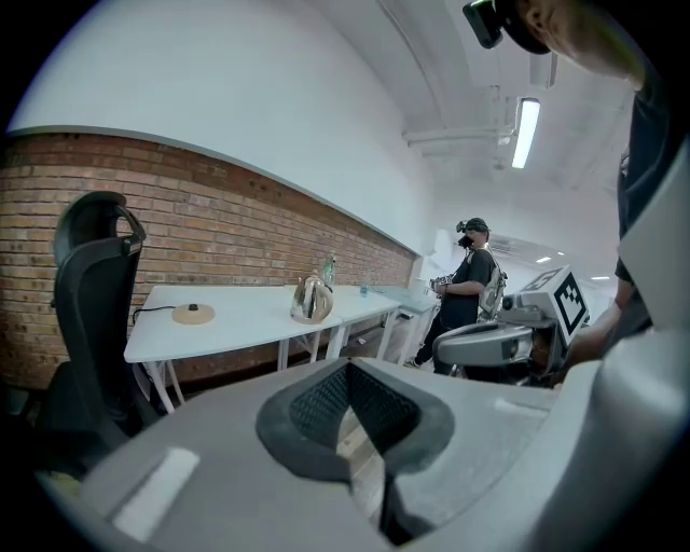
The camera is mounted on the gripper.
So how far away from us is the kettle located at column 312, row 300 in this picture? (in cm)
The photo places the kettle located at column 312, row 300 at a depth of 67.0 centimeters.
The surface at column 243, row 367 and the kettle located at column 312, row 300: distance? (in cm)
The Euclidean distance from the surface at column 243, row 367 to the kettle located at column 312, row 300 measures 92.6 centimeters.
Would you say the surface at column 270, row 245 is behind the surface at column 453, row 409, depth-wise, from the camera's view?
yes
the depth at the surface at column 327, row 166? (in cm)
The distance between the camera and the surface at column 327, row 166 comes out to 106.6 centimeters.
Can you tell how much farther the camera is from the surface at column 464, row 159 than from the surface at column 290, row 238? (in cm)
Subtracting the depth of the surface at column 290, row 238 from that of the surface at column 464, row 159 gives 108.1 centimeters.
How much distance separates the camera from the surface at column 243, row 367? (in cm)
The camera is separated from the surface at column 243, row 367 by 99.3 centimeters.
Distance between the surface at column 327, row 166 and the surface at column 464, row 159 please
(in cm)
The actual distance between the surface at column 327, row 166 and the surface at column 464, row 159 is close to 280.8 centimeters.
